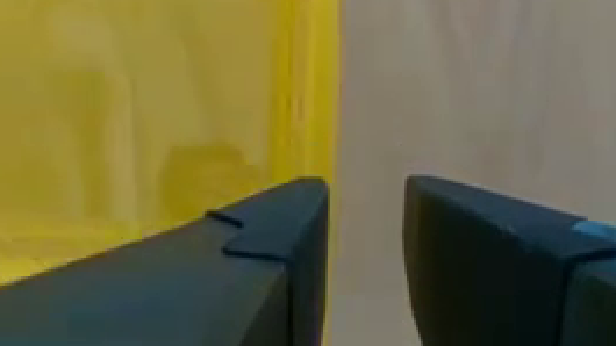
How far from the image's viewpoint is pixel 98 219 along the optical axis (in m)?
0.18

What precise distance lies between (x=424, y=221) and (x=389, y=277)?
87 millimetres

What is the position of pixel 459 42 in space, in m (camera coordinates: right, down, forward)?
(0.036, -0.031, 0.178)

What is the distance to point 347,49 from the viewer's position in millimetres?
179

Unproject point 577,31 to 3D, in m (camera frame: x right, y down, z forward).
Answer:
(0.064, -0.033, 0.176)

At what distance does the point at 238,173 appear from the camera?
17.6 cm

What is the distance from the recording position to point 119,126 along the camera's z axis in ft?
0.59

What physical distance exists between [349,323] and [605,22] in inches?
3.65

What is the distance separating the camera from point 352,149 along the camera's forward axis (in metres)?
0.18

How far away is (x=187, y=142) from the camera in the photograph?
17.7cm

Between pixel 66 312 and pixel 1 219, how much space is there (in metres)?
0.14

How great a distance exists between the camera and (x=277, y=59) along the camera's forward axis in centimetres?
17.5

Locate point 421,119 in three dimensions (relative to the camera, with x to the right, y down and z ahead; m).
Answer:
(0.027, -0.013, 0.178)

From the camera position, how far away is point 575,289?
0.06 meters

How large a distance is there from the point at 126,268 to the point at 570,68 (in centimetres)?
14.2

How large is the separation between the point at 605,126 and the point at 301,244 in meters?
0.13

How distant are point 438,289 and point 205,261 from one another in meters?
0.04

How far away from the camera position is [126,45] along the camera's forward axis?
17.8cm
